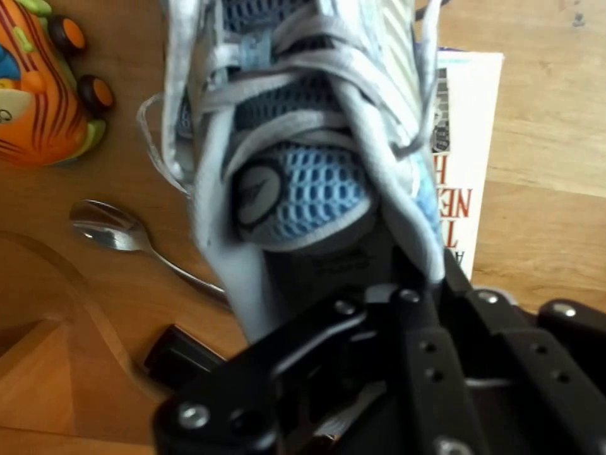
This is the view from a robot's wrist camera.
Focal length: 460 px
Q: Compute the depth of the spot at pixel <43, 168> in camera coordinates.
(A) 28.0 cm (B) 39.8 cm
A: B
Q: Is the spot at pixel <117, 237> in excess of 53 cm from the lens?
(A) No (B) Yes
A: A
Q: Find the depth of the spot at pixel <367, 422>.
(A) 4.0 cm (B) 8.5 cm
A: B
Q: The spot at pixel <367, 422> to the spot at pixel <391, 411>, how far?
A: 0.5 cm
